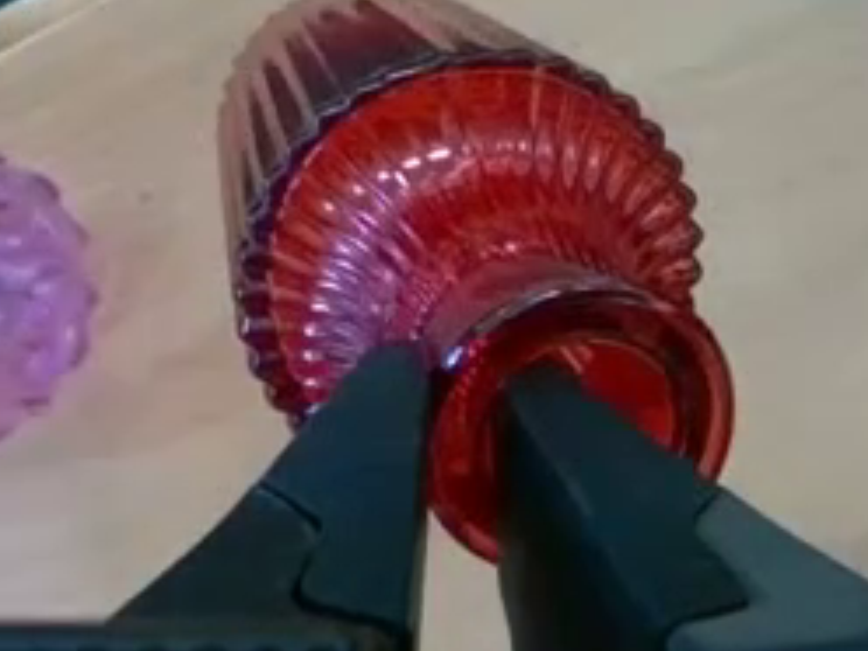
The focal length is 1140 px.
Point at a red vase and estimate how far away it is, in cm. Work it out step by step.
Location: (453, 180)
Endpoints: (238, 307), (692, 218)
Size in pixels = sqrt((692 - 238)**2 + (307 - 218)**2) = 463 px
Physical size ~ 5.1 cm
Distance from the camera = focal length * physical size / size in pixels = 1140 * 5.1 / 463 = 12.6 cm
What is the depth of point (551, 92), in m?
0.123
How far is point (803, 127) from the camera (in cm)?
27.1
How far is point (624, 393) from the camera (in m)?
0.103
